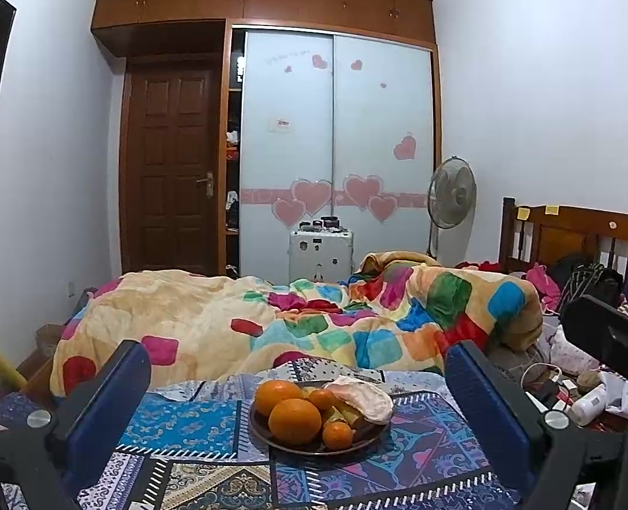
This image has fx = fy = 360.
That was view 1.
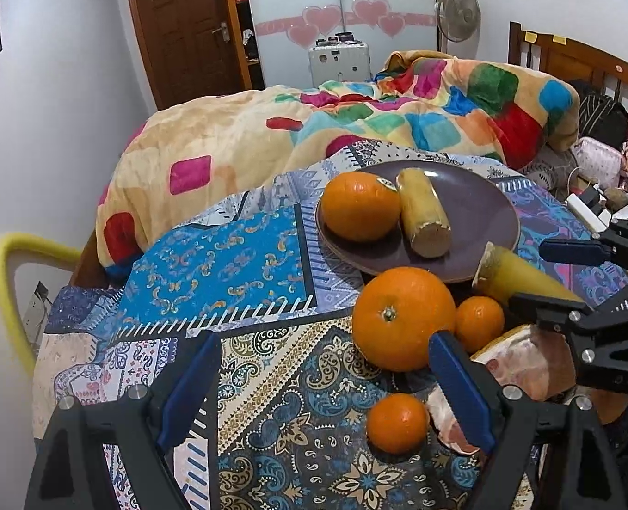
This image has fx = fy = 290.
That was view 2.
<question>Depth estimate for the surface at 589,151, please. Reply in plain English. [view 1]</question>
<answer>It's about 1.16m away.</answer>
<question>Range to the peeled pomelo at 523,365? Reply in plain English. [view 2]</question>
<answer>Its depth is about 0.12m.</answer>
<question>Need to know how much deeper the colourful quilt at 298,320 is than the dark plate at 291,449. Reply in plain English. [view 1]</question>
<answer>Around 0.62m deeper.</answer>
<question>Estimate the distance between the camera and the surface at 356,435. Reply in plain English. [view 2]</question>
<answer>About 0.14m from the camera.</answer>
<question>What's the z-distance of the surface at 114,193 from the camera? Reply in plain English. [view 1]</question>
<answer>It's 2.60m away.</answer>
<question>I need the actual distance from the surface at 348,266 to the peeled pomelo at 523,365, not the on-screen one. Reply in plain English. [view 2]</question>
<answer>Around 0.16m, point to point.</answer>
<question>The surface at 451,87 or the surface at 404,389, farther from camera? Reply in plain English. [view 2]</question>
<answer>The surface at 451,87, it's more distant.</answer>
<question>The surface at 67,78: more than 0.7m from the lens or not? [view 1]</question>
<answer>yes</answer>
